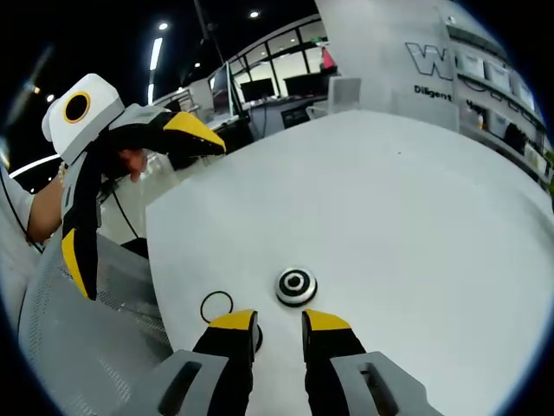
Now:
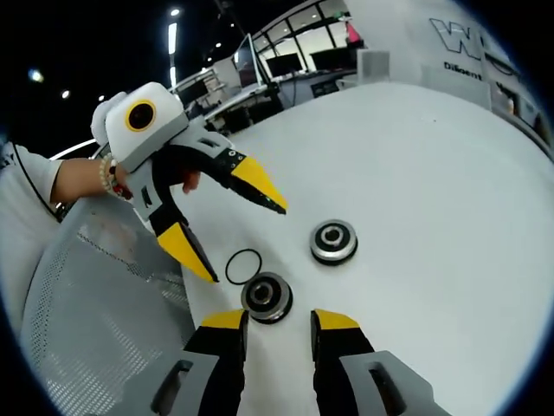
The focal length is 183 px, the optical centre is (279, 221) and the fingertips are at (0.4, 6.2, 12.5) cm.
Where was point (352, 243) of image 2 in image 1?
[313, 287]
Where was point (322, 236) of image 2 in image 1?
[285, 282]
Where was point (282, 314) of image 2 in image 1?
[255, 349]
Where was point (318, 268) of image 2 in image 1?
[283, 309]
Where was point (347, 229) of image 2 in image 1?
[307, 275]
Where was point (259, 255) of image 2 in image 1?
[230, 297]
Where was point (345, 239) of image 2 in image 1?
[306, 284]
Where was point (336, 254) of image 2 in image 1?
[298, 297]
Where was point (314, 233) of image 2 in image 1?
[278, 279]
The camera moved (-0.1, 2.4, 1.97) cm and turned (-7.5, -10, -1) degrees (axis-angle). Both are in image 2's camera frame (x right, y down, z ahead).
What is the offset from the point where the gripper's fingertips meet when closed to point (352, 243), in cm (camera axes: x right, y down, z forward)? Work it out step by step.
Same point in image 1: (313, 287)
Lens distortion: too large to triangulate
Depth ≈ 14.2 cm
Right of the camera ≈ 6.1 cm
Down from the camera ≈ 1.7 cm
From the fingertips = (right, down, depth) − fingertips = (6.1, 1.7, 14.2) − (0.4, 6.2, 12.5) = (5.7, -4.5, 1.7) cm
If I closed now, would that point be between the fingertips? no
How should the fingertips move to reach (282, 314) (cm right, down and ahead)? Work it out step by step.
Same point in image 1: (255, 349)
Lens distortion: too large to triangulate
Depth ≈ 12.9 cm
Right of the camera ≈ 0.2 cm
Down from the camera ≈ 7.1 cm
From the fingertips = (right, down, depth) − fingertips = (0.2, 7.1, 12.9) − (0.4, 6.2, 12.5) = (-0.2, 0.9, 0.4) cm
If I closed now, would that point be between the fingertips? yes
